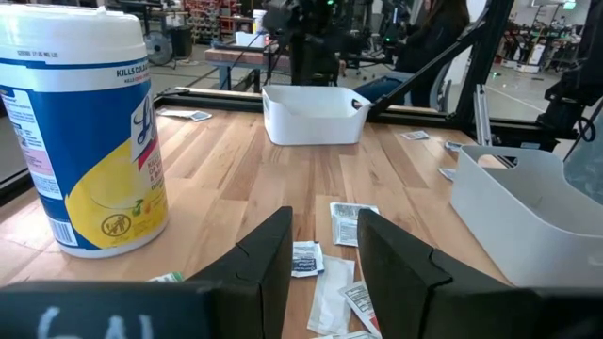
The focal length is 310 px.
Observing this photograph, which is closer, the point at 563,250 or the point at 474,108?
the point at 563,250

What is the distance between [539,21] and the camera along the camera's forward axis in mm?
3995

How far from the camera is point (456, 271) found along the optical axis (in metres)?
0.064

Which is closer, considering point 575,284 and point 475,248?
point 575,284

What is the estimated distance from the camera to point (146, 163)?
0.285 meters

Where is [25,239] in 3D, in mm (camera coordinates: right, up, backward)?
(-286, -69, -310)

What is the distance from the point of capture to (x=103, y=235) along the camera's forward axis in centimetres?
28.2

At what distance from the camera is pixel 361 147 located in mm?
597

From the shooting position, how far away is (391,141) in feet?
2.102

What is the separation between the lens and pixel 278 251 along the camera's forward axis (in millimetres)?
71

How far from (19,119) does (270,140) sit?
0.398 metres

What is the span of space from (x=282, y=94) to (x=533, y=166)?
1.543 ft

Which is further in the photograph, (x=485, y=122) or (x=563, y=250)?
(x=485, y=122)

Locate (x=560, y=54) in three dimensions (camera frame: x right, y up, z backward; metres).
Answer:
(3.360, 1.553, -3.958)

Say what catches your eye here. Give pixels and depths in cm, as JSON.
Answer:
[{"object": "tub", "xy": [84, 132], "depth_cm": 23.6}]

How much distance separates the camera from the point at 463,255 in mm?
339

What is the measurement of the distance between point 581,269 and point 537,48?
5.097m

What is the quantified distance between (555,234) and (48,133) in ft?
1.367
